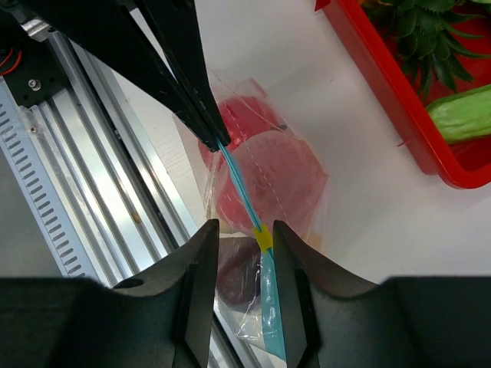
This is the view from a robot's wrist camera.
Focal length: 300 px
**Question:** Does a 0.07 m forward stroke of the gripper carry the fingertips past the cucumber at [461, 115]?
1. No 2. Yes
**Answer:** 1

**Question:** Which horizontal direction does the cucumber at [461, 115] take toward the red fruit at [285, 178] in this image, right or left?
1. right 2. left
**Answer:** 2

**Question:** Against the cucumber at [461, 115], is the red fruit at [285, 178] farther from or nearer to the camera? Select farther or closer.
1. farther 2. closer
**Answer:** 2

